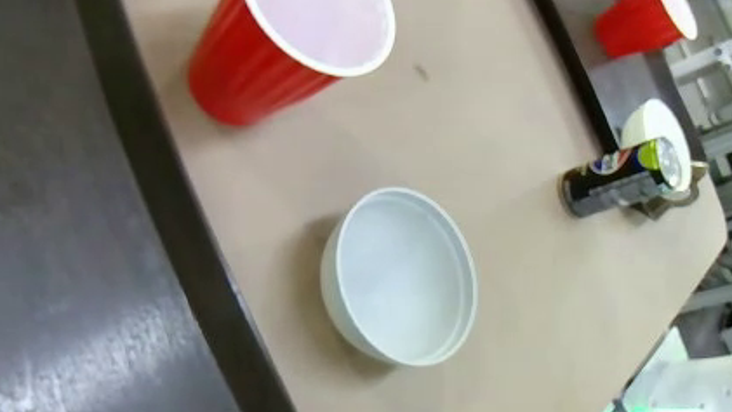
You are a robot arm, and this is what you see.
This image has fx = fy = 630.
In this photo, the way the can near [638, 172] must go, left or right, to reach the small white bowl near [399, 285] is left.
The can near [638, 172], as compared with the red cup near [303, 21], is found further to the right in the image.
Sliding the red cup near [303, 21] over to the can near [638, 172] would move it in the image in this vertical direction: down.
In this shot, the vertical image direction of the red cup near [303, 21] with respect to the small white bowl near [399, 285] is up.
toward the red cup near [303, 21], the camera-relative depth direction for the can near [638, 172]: closer
